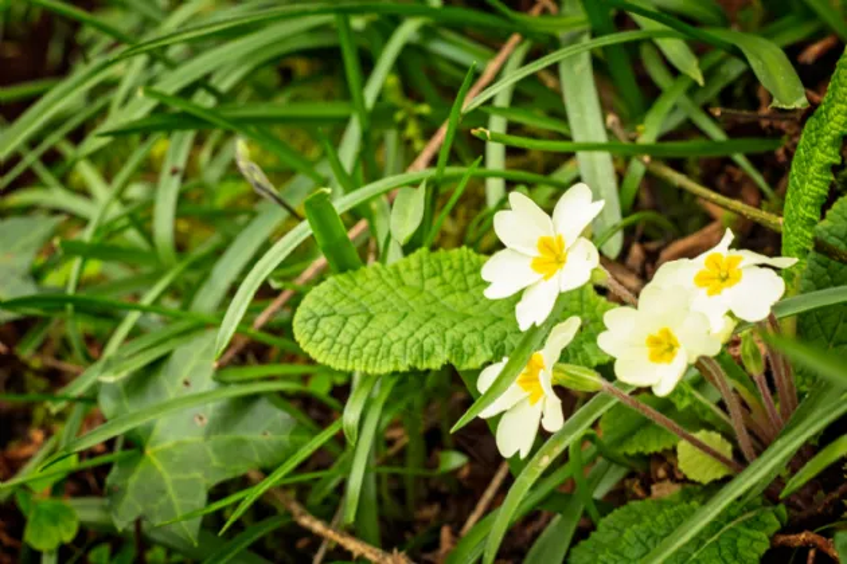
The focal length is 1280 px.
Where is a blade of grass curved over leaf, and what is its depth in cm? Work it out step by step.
Location: (304, 234)
Edge pixels: (221, 322), (538, 175)
Span in the image = sqrt((538 - 221)^2 + (322 - 175)^2) = 349 px
Real span: about 8.0 cm
Distance from the camera = focal length * real span / span in the image = 1280 * 8.0 / 349 = 29.3 cm
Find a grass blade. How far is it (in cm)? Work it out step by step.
Location: (283, 470)
Edge pixels: (219, 533), (339, 419)
Span in the image = sqrt((339 - 219)^2 + (533 - 419)^2) = 166 px
Real span: about 3.7 cm
Distance from the camera = focal length * real span / span in the image = 1280 * 3.7 / 166 = 28.5 cm
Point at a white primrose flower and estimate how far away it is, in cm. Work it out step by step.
Location: (542, 253)
Edge pixels: (518, 324), (582, 184)
Span in the image = sqrt((582 - 518)^2 + (324 - 184)^2) = 154 px
Real span: about 3.1 cm
Distance from the camera = focal length * real span / span in the image = 1280 * 3.1 / 154 = 25.8 cm
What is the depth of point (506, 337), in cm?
28.0
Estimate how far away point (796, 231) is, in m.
0.266
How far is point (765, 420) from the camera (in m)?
0.275
